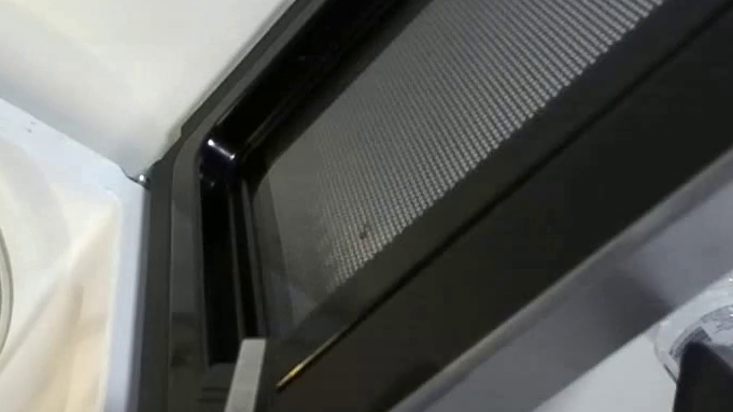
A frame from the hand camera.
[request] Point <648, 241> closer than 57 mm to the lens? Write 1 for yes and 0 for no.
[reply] 0
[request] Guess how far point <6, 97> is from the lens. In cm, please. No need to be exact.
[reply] 35 cm
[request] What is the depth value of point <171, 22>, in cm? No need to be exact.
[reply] 35 cm
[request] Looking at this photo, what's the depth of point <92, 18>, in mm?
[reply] 344 mm
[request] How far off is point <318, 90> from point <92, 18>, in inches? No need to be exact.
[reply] 4 in
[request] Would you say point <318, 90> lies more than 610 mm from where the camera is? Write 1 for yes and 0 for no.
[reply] 0
